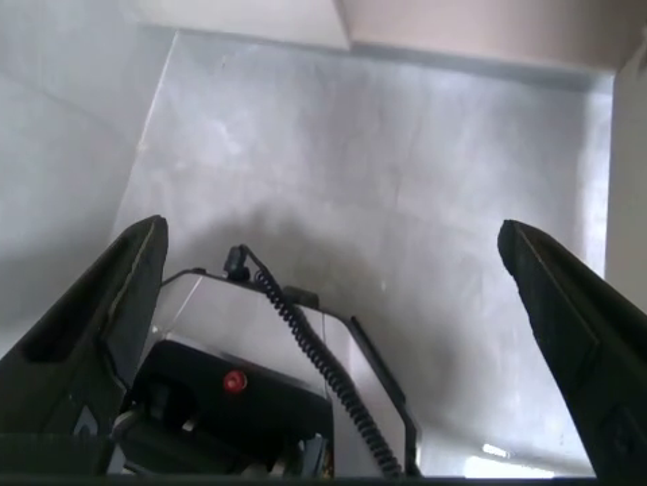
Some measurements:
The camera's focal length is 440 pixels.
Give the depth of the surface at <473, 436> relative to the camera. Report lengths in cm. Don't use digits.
Seventy-three centimetres.
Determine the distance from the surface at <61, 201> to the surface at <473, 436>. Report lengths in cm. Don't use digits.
Eighty-four centimetres.
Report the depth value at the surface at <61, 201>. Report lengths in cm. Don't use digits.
Seventy-nine centimetres.
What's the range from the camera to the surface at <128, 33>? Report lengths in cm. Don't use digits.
Eighty-one centimetres.
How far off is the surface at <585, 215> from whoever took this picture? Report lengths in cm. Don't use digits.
Seventy-two centimetres.
